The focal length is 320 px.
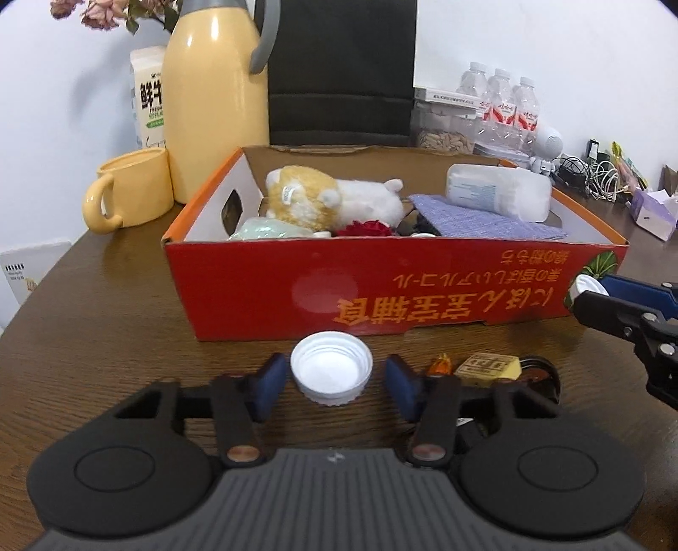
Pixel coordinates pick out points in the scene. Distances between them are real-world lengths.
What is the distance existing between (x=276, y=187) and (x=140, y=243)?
0.18m

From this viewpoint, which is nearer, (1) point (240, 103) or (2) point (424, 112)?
(1) point (240, 103)

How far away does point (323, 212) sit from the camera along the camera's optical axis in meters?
0.22

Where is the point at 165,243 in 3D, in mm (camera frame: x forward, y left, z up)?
(139, 85, 19)

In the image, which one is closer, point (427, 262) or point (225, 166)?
point (427, 262)

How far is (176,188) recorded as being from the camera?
13.96 inches

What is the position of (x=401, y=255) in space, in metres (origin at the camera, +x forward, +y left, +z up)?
(0.154, -0.032, 0.014)

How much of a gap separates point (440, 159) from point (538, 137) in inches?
15.90

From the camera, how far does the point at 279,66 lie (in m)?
0.40

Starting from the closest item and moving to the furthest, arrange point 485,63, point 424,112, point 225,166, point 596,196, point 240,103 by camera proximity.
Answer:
1. point 225,166
2. point 240,103
3. point 424,112
4. point 485,63
5. point 596,196

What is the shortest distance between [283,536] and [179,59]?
40.4cm

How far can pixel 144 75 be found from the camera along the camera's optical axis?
12.27 inches

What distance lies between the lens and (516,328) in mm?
198

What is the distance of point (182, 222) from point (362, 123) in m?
0.39

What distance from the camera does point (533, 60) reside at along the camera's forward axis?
0.47 meters

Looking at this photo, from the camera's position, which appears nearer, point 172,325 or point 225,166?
point 172,325

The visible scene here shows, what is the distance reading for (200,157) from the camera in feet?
1.07

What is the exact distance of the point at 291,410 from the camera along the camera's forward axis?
149 millimetres

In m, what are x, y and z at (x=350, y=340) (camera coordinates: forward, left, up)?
(0.165, -0.007, -0.030)

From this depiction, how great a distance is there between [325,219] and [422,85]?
487 millimetres

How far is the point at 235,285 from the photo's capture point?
0.16m

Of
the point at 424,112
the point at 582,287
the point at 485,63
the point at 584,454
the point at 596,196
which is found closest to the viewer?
the point at 584,454

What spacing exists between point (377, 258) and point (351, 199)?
128mm
